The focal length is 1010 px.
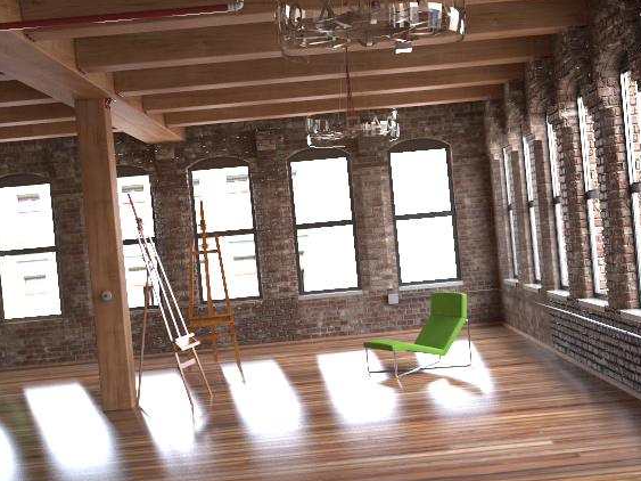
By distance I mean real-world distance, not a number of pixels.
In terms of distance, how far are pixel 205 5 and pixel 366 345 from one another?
4921 millimetres

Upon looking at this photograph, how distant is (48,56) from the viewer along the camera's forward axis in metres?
7.77

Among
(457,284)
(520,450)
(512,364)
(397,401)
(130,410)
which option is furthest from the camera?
(457,284)

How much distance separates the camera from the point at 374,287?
14.9 meters

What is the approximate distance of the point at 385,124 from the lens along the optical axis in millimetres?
8319

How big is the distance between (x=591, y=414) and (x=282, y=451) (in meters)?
2.36

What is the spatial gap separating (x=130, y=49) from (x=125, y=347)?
306cm

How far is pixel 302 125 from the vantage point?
14817 mm

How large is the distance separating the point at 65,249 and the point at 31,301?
3.15 feet

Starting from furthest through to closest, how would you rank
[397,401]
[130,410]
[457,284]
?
[457,284] > [130,410] > [397,401]

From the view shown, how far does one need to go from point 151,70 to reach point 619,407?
5.47 meters

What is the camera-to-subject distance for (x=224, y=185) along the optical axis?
15.1m

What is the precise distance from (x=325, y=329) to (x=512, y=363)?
4618 mm

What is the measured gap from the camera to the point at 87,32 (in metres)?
7.24

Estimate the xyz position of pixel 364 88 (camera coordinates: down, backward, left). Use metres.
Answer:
(-1.73, -11.47, -0.51)

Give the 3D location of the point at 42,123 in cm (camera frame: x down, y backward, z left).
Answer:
(-148, -1299, 353)

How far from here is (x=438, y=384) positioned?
9725 millimetres

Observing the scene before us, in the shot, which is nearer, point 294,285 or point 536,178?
point 536,178

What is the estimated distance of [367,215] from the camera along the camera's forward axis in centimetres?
1485

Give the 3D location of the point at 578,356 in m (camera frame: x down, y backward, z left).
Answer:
(1.17, -10.08, -2.61)

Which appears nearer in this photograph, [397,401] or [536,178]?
[397,401]

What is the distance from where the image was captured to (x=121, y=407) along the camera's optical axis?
33.0 feet

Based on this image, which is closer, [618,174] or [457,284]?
[618,174]
